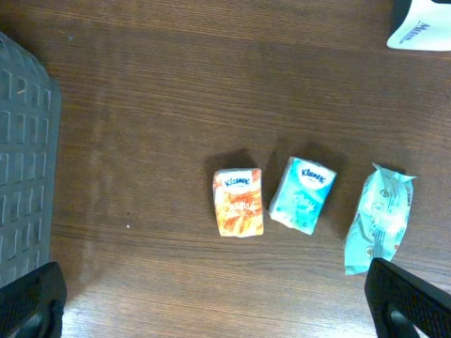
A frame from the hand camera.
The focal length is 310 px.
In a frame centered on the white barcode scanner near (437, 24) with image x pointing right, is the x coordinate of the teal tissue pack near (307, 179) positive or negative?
negative
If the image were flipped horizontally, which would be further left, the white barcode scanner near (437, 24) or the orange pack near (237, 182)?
the white barcode scanner
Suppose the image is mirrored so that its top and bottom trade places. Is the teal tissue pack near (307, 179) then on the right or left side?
right
